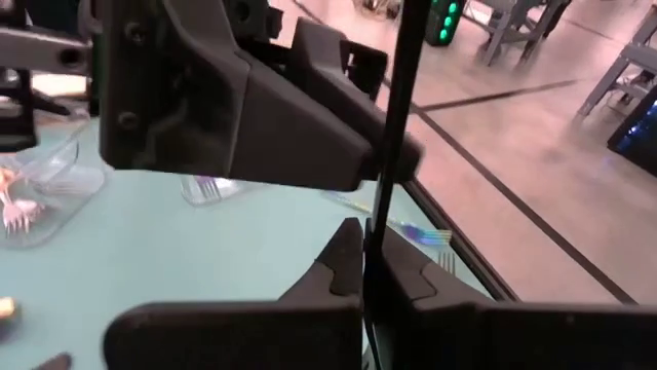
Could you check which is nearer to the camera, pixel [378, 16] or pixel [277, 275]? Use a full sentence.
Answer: In the comparison between pixel [378, 16] and pixel [277, 275], the closer to the camera is pixel [277, 275].
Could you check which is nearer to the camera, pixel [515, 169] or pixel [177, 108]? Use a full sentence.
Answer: In the comparison between pixel [515, 169] and pixel [177, 108], the closer to the camera is pixel [177, 108].
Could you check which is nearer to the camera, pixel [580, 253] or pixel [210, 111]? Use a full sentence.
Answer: In the comparison between pixel [580, 253] and pixel [210, 111], the closer to the camera is pixel [210, 111].
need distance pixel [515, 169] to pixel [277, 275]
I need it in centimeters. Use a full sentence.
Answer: Taking depth into account, pixel [515, 169] and pixel [277, 275] are 199.5 cm apart.
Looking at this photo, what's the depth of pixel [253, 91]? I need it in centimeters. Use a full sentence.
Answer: In this image, the depth of pixel [253, 91] is roughly 8.6 cm.
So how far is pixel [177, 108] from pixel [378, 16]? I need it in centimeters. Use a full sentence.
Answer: The actual distance between pixel [177, 108] and pixel [378, 16] is close to 403.7 cm.
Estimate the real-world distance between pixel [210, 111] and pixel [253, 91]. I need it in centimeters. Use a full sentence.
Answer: Going straight from pixel [210, 111] to pixel [253, 91] covers 2.0 cm.
